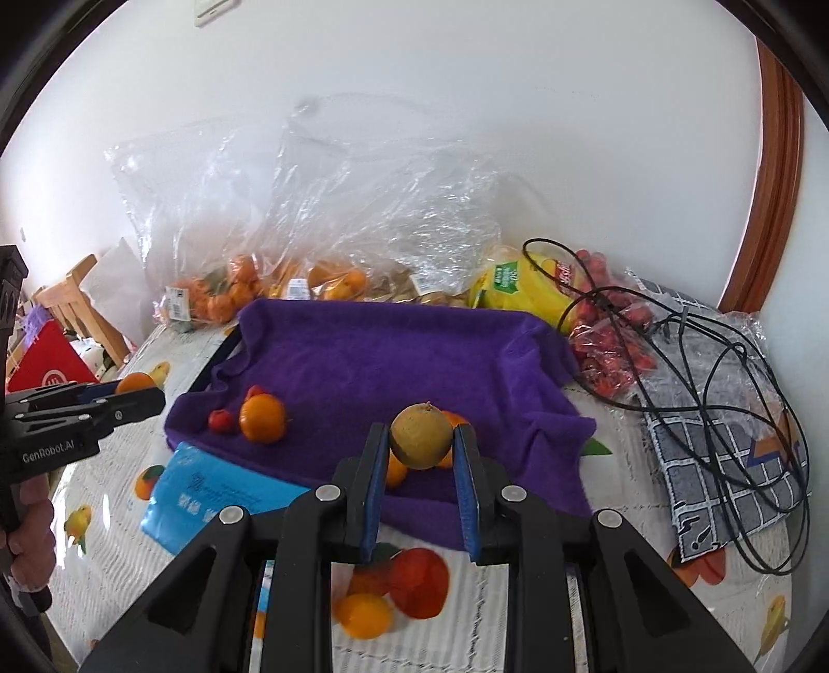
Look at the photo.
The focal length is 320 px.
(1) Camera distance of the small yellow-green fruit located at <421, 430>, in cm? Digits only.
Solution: 11.5
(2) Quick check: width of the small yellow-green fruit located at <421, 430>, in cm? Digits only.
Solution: 2.4
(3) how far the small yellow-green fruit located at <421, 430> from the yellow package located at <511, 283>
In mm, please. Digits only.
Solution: 257
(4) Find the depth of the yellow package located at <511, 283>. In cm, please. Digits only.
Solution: 32.9
